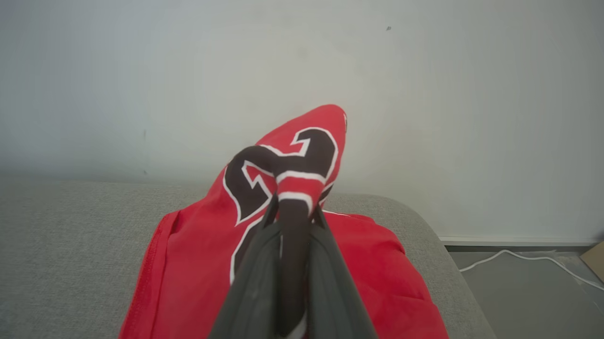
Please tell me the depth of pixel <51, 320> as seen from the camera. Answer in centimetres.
About 14.0 cm
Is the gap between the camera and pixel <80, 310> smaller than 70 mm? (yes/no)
No
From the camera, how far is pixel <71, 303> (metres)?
About 0.152 m
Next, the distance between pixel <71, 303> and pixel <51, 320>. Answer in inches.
About 0.5 in
